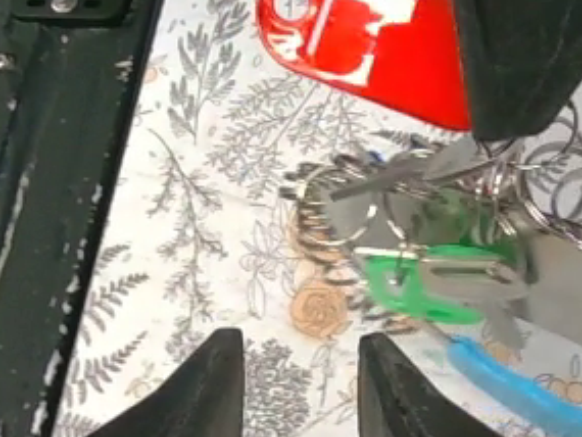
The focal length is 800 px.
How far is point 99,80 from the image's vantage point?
1.463ft

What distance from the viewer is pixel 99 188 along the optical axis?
1.370ft

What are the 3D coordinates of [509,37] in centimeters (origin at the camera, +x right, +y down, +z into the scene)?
(3.5, -2.9, 13.0)

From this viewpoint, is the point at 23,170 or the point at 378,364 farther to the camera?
the point at 23,170

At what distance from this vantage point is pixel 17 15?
18.38 inches

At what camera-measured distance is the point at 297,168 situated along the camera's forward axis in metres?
0.405

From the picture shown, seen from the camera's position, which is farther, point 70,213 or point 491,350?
point 70,213

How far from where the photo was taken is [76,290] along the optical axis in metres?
0.396

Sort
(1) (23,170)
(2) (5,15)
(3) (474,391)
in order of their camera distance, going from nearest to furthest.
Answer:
1. (3) (474,391)
2. (1) (23,170)
3. (2) (5,15)

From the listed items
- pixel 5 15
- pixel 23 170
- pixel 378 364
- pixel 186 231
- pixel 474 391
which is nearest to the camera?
pixel 378 364

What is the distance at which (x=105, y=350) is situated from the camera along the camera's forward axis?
1.251 feet

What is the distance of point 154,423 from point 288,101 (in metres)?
0.337

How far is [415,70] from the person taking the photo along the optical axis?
140 mm

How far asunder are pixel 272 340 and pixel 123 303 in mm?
77

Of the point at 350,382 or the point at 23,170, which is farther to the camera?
the point at 23,170

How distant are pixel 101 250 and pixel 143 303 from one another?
1.50 inches

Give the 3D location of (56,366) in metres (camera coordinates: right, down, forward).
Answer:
(-0.112, 0.071, 0.382)

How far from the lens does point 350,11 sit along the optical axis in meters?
0.139

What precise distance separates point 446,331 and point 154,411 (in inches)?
10.63

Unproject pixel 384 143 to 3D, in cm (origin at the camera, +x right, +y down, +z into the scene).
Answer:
(4.7, -3.7, 40.3)

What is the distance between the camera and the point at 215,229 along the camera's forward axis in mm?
398

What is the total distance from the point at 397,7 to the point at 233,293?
259mm

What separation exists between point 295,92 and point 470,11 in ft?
0.975
